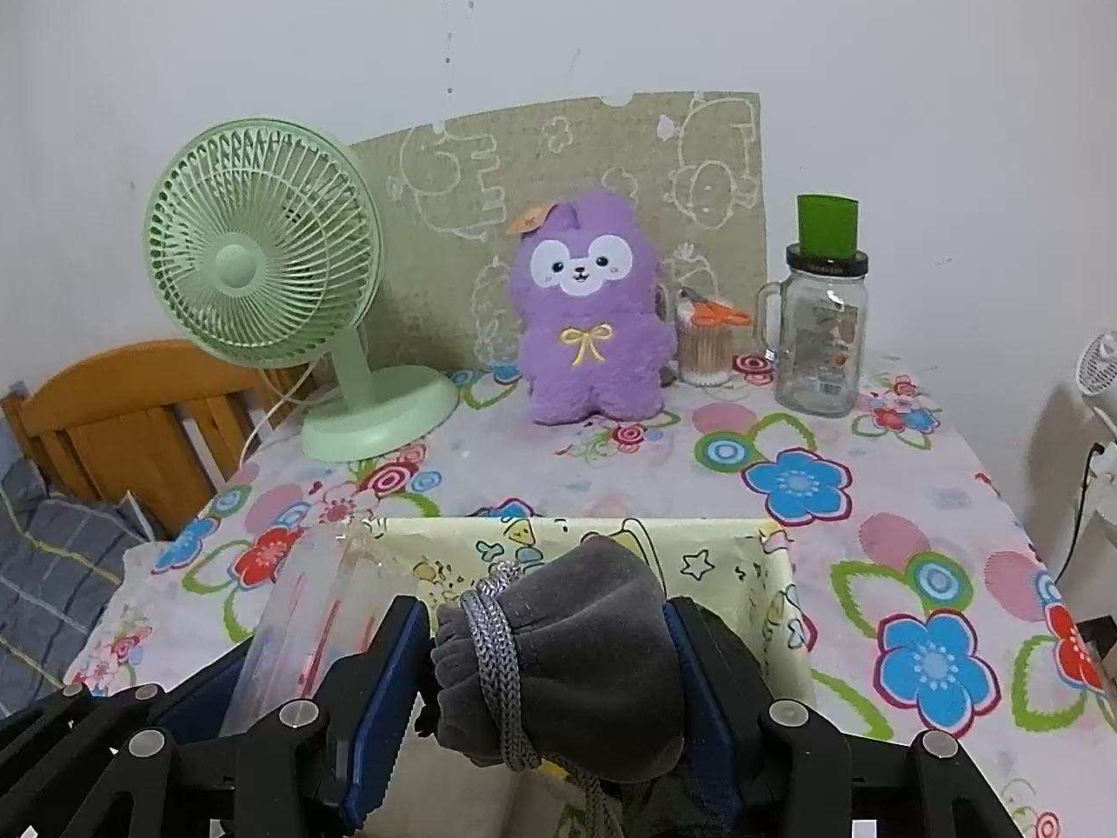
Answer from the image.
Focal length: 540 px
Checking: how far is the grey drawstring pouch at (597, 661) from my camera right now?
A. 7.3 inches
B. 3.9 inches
B

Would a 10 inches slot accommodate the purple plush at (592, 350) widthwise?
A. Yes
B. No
A

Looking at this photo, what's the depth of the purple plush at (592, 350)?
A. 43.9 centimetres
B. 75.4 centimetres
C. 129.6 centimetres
A

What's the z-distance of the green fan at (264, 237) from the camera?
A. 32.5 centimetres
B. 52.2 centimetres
A

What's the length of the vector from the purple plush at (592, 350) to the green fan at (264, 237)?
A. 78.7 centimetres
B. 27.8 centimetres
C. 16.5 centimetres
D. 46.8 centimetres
B

